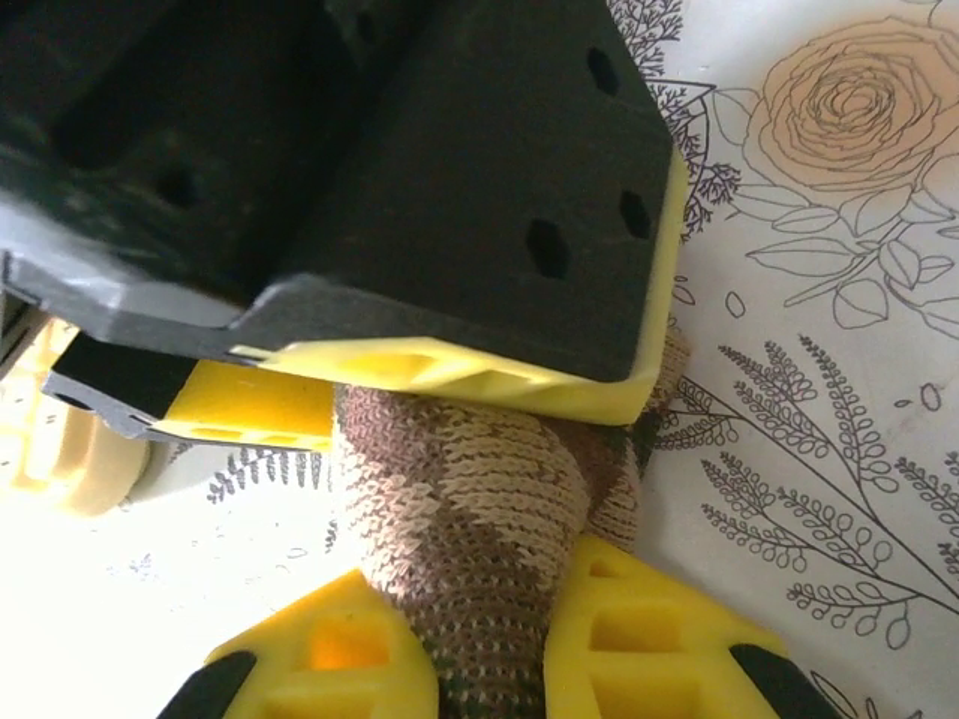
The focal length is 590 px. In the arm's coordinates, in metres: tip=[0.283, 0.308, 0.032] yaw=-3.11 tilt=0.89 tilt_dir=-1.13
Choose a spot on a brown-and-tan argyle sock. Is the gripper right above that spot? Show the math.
Brown-and-tan argyle sock: pixel (465, 495)
Spot straight below the gripper: (546, 580)
Offset right in the image ≈ 0.009 m, after correcting for the viewing angle (in raw pixels, the point is left of the landing spot)
Offset up in the image ≈ 0.011 m
Image right, in the arm's axes = (cos(yaw), sin(yaw)) = (cos(-3.11), sin(-3.11)) = (-1.000, -0.032)
Image up, in the arm's axes = (-sin(yaw), cos(yaw)) = (0.032, -1.000)
Move = offset right · image right + offset up · image up = 0.009 · (-1.000, -0.032) + 0.011 · (0.032, -1.000) = (-0.009, -0.011) m
New position = tip + move = (0.283, 0.308) + (-0.009, -0.011) = (0.274, 0.297) m
Distance to move = √((-0.009)² + (-0.011)²) = 0.014 m
Lined up (within 0.02 m)? 0.014 < 0.02, so yes
